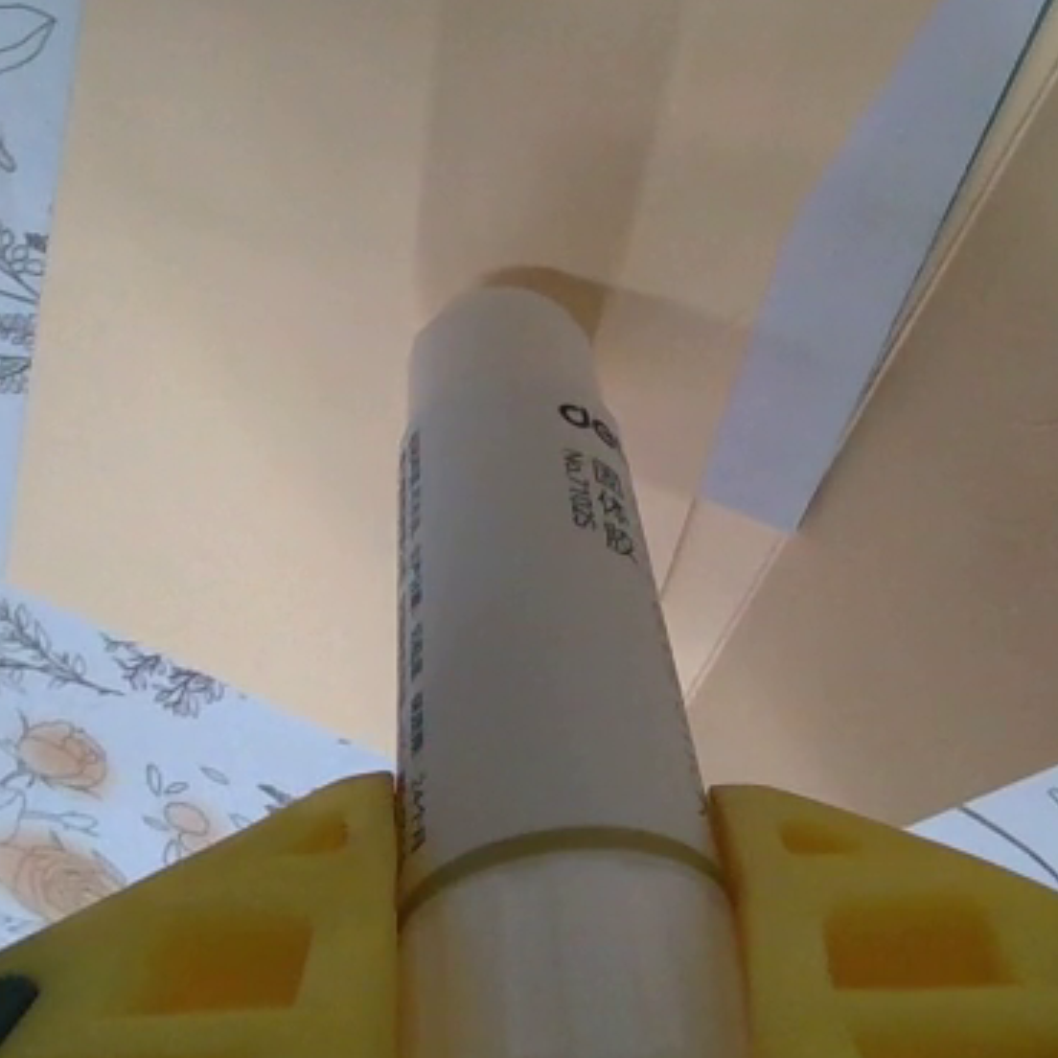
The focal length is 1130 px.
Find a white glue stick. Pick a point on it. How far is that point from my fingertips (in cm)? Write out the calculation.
Where the fingertips would meet: pixel (568, 843), depth ≈ 9.3 cm
White glue stick: pixel (567, 950), depth ≈ 6.8 cm
Ahead = object depth - fingertip depth = 6.8 - 9.3 = -2.5 cm
Right of the fingertips ≈ 0.0 cm
Down from the fingertips ≈ -0.3 cm
Straight-line distance = √(ahead² + right² + down²) = √((-2.5)² + 0.0² + (-0.3)²) = 2.5 cm
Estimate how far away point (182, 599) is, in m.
0.183
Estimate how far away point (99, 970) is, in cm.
6.5
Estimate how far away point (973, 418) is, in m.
0.136
